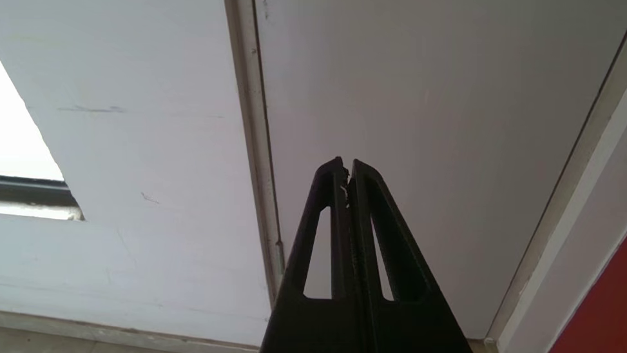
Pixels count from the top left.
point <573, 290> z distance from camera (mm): 833
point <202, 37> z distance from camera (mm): 623
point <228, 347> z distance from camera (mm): 1203
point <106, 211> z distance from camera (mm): 907
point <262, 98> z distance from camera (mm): 712
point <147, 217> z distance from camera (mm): 899
